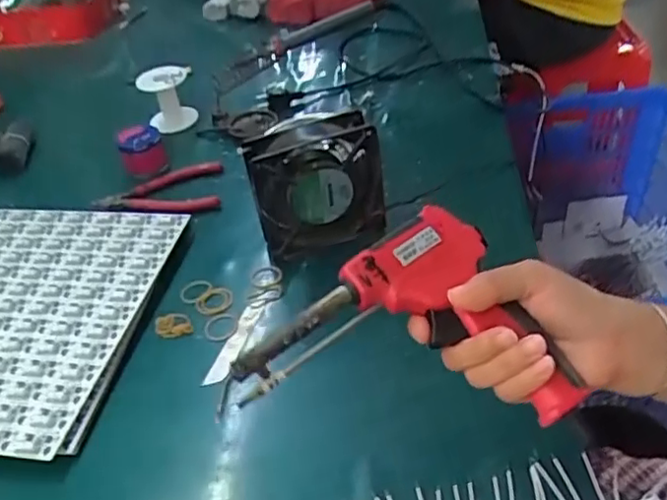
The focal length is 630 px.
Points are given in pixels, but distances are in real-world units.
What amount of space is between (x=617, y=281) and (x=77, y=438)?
1148 millimetres

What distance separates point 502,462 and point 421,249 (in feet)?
0.521

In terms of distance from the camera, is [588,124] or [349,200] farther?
[588,124]

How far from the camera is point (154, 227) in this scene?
2.142ft

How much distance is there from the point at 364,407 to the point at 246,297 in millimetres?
163

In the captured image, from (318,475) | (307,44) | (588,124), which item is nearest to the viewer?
(318,475)

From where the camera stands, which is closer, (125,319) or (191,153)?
(125,319)

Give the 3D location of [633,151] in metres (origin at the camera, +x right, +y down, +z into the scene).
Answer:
(0.648, -0.214, 1.368)

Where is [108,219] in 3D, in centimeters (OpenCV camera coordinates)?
(-24.0, -3.2, 67.6)

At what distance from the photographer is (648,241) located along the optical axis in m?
1.258

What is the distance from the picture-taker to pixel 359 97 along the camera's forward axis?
2.654ft

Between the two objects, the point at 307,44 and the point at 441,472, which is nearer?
the point at 441,472

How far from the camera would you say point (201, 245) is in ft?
2.075

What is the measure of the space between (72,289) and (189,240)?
120mm

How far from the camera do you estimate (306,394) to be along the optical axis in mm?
480

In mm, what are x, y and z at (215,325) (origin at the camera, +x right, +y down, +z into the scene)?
(-105, 67, 562)

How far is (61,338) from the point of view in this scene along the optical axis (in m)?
0.548

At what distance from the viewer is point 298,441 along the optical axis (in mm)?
460

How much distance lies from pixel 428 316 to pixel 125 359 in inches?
11.19

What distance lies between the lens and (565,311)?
0.375 meters

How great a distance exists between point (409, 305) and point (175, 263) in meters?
0.310

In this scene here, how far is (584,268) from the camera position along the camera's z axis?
1.374 metres

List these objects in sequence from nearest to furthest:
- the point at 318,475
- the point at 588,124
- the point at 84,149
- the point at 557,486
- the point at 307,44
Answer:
the point at 557,486 < the point at 318,475 < the point at 307,44 < the point at 84,149 < the point at 588,124
